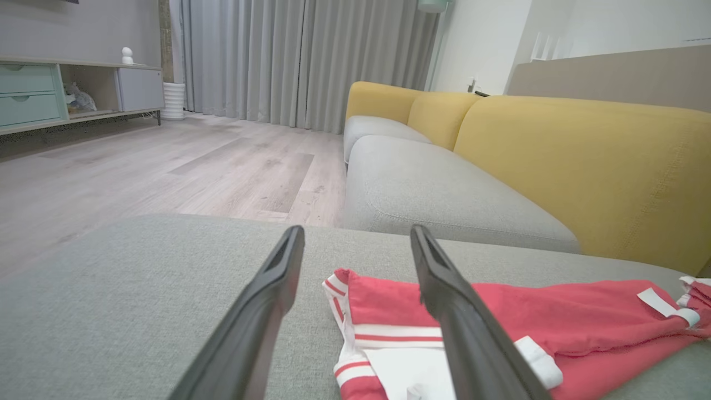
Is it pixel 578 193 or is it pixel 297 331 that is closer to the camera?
pixel 297 331

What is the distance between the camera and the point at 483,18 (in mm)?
2069

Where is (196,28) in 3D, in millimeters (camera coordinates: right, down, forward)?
(-1851, -2137, 3071)

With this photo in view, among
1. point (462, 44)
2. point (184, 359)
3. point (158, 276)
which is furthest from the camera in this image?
point (462, 44)

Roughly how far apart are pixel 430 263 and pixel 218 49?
400.9 cm

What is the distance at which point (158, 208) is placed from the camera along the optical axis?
1.11 meters

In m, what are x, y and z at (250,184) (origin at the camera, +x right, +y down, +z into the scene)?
(-0.580, -0.153, 1.507)

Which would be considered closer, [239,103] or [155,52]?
[155,52]

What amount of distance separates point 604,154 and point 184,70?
4.06m

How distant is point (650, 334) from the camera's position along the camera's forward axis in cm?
25.0

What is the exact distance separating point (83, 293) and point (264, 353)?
0.28 metres

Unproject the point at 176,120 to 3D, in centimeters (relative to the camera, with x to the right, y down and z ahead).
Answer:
(-186.8, -95.6, 278.8)

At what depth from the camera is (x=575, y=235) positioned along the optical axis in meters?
0.73

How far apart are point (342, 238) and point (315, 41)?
137.67 inches

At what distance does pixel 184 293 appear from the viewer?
0.25 metres

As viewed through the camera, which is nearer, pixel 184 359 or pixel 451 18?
pixel 184 359

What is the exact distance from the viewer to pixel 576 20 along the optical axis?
1494 mm

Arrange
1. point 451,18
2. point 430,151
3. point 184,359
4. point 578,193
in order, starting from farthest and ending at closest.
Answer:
point 451,18
point 430,151
point 578,193
point 184,359

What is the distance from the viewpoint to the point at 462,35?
7.951ft

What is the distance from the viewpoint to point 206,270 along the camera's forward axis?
28.1 centimetres

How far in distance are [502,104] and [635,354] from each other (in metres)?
1.25

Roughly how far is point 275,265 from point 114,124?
307.0 centimetres

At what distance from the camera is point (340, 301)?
0.779 feet
